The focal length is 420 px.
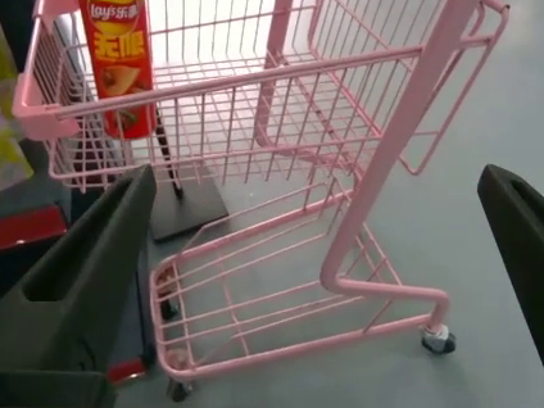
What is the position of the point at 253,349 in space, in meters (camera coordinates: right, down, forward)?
(-0.041, 0.320, 0.937)

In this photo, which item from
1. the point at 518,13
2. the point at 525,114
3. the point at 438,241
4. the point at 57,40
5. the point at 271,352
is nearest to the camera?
the point at 57,40

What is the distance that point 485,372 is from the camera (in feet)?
3.042

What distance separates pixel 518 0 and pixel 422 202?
68.97 inches

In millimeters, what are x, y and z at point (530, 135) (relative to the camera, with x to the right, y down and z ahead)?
(921, -245, 1477)

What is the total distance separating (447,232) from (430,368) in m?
0.401

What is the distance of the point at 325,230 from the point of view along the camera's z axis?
1.156 m

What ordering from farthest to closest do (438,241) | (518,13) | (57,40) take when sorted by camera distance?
(518,13) > (438,241) > (57,40)

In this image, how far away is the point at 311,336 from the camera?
0.960 meters

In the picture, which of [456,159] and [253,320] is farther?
[456,159]

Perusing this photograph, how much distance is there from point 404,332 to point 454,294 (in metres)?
0.178

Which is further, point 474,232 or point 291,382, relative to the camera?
point 474,232

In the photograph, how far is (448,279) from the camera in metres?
1.088

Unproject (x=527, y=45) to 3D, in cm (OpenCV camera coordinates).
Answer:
(118.1, -73.2, 190.2)

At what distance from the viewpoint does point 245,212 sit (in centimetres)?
122.1

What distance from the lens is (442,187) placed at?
1.290 metres

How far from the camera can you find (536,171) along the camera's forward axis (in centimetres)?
136.0

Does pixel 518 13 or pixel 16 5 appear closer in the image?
pixel 16 5

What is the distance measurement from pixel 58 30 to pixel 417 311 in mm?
887

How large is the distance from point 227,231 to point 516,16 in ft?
6.474

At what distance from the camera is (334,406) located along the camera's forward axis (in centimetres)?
89.5

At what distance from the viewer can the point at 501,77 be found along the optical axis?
1.726m

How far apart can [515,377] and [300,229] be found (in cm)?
60.2
